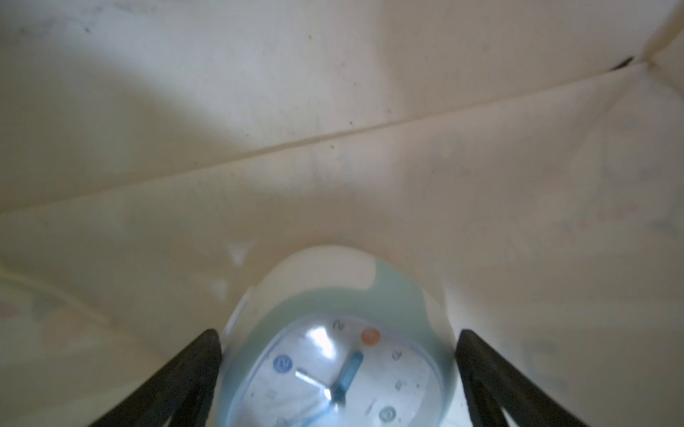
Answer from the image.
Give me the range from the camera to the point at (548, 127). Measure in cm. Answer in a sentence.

It's about 12.0 centimeters away.

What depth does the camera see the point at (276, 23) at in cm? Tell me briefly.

10.2 centimeters.

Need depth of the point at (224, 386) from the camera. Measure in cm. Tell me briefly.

Estimated at 8.5 centimeters.

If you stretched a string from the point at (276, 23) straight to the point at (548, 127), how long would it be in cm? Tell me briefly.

13.7 centimeters or so.

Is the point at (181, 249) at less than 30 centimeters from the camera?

Yes

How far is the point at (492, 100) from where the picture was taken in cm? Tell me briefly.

11.5 centimeters from the camera.

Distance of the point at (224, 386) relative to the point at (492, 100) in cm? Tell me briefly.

About 16.0 centimeters.

